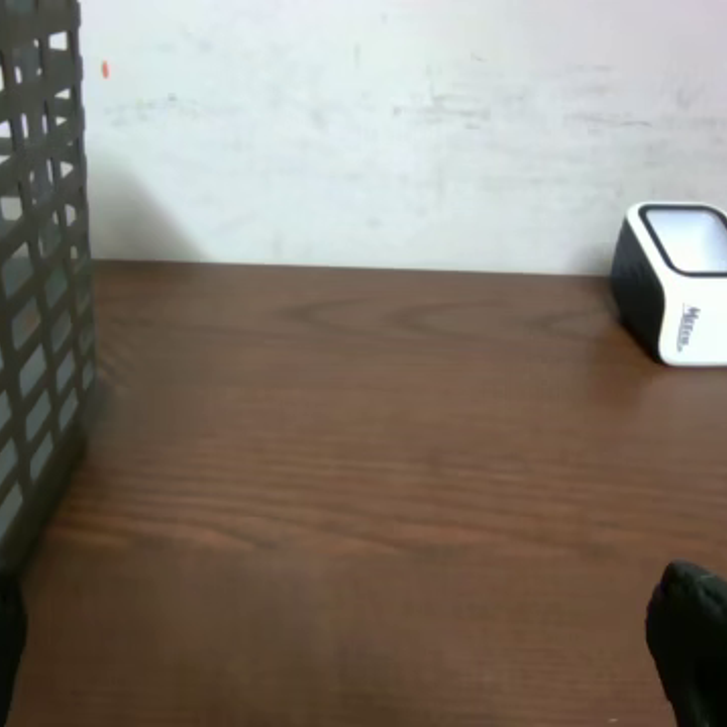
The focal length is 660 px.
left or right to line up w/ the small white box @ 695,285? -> right
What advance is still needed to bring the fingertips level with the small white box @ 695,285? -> 14.2in
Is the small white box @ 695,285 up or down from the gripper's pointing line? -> down
